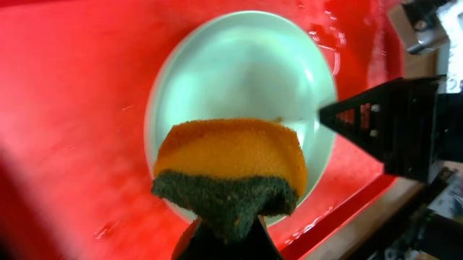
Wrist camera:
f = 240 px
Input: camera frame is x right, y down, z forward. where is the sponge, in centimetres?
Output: (0.0, 1.2, 6.8)
